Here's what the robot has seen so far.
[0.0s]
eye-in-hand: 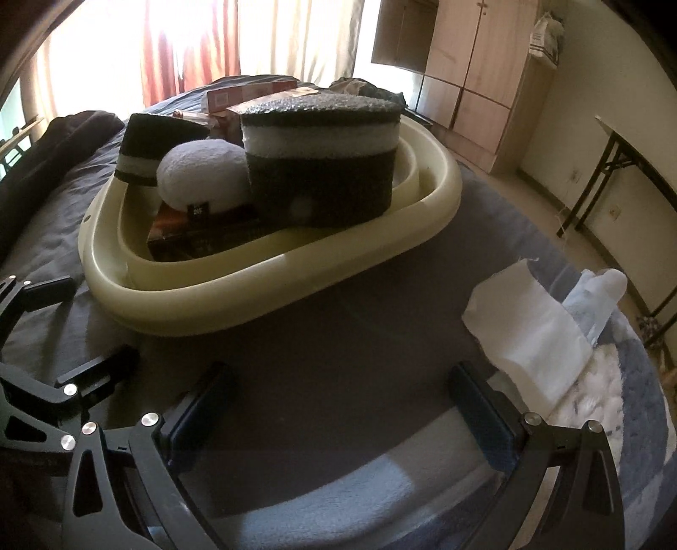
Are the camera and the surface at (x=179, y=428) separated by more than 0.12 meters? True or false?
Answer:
False.
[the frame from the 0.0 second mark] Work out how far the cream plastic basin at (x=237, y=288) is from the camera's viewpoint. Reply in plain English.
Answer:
Looking through the camera, the cream plastic basin at (x=237, y=288) is about 0.080 meters away.
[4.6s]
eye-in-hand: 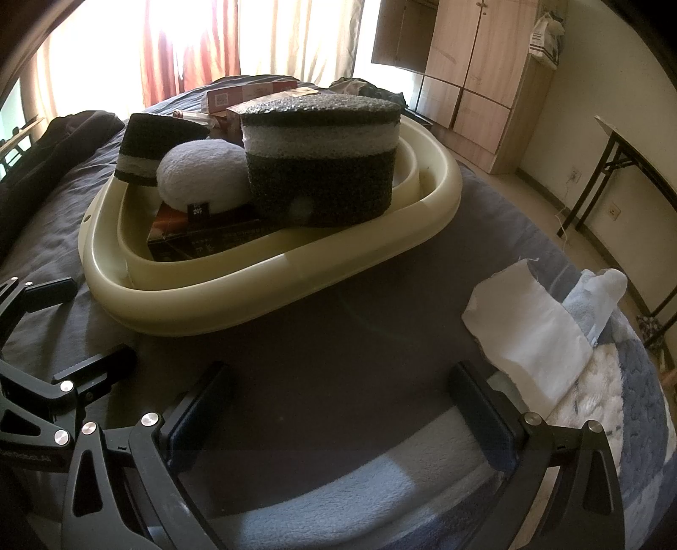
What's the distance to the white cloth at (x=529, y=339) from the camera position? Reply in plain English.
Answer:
Relative to the camera, the white cloth at (x=529, y=339) sits at a depth of 0.140 meters.
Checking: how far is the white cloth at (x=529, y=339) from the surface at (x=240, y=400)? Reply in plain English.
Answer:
The distance of the white cloth at (x=529, y=339) from the surface at (x=240, y=400) is about 0.183 meters.
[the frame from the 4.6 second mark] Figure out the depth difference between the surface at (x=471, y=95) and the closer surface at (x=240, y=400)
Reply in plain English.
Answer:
The depth of the surface at (x=471, y=95) exceeds that of the surface at (x=240, y=400) by 0.939 meters.
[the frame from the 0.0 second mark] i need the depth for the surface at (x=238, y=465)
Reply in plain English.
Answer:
Looking through the camera, the surface at (x=238, y=465) is about 0.095 meters away.
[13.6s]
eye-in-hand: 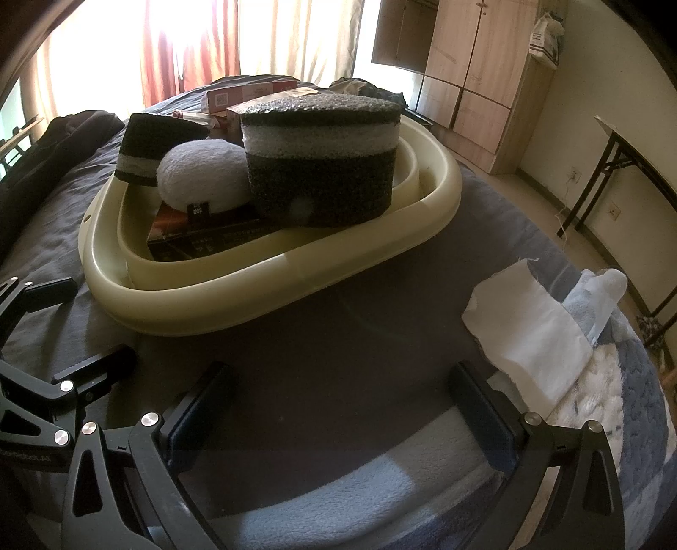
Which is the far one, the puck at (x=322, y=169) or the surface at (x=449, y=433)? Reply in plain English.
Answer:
Seen from the camera, of the puck at (x=322, y=169) and the surface at (x=449, y=433) the further one is the surface at (x=449, y=433).
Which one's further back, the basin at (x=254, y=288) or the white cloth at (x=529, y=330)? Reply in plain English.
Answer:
Of the basin at (x=254, y=288) and the white cloth at (x=529, y=330), the more remote from the camera is the white cloth.
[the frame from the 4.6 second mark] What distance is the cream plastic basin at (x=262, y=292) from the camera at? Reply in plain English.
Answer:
From where the picture was taken, the cream plastic basin at (x=262, y=292) is about 0.086 meters away.
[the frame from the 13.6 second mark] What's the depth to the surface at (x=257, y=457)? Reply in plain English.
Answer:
The camera depth at the surface at (x=257, y=457) is 0.099 meters.
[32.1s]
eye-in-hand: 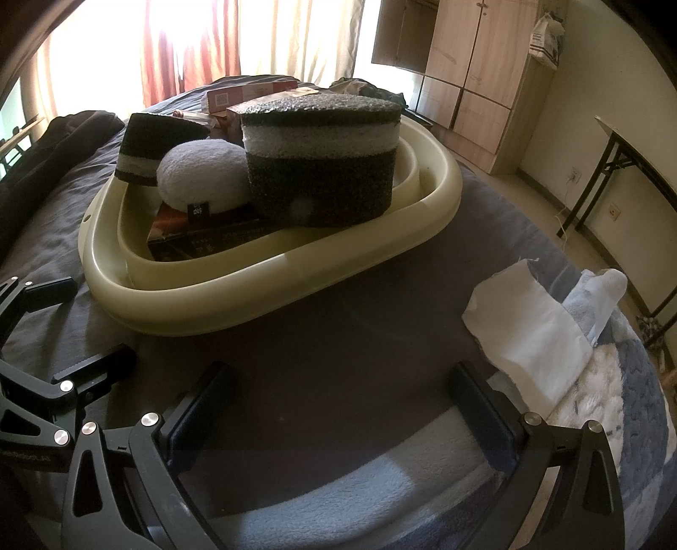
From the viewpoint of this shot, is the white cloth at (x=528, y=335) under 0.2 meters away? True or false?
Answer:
True.
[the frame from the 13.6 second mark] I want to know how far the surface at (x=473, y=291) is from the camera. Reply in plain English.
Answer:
The range from the camera to the surface at (x=473, y=291) is 0.163 meters.
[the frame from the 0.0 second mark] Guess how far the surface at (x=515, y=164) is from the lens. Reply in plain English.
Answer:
The depth of the surface at (x=515, y=164) is 1.306 meters.
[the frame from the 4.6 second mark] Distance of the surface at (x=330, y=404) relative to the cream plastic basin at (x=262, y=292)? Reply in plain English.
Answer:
The distance from the cream plastic basin at (x=262, y=292) to the surface at (x=330, y=404) is 0.068 meters.
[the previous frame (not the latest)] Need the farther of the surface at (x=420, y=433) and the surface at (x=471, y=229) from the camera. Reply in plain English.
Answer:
From the camera's viewpoint, the farther of the surface at (x=420, y=433) and the surface at (x=471, y=229) is the surface at (x=471, y=229).
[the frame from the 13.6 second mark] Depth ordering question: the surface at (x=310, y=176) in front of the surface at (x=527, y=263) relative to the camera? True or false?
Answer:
True.
